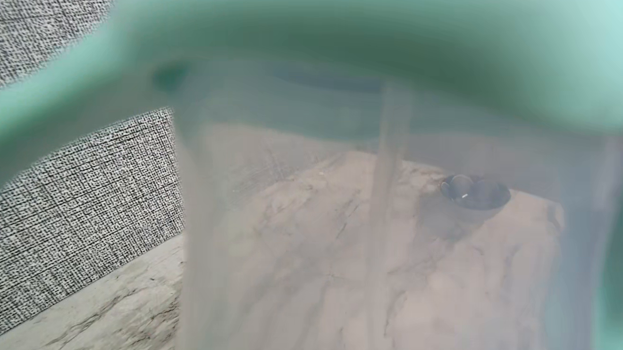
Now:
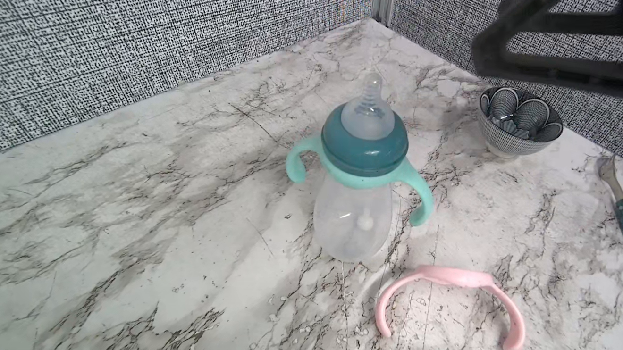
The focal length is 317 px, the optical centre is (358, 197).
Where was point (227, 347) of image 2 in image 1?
out of view
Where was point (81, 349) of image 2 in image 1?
out of view
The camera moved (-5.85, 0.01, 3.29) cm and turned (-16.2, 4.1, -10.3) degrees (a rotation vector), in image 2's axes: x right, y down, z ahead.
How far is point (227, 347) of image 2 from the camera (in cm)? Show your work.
Match in image 1: out of view, so can't triangulate
Depth: about 25.8 cm
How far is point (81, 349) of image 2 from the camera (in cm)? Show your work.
Match in image 1: out of view, so can't triangulate
Depth: about 24.4 cm
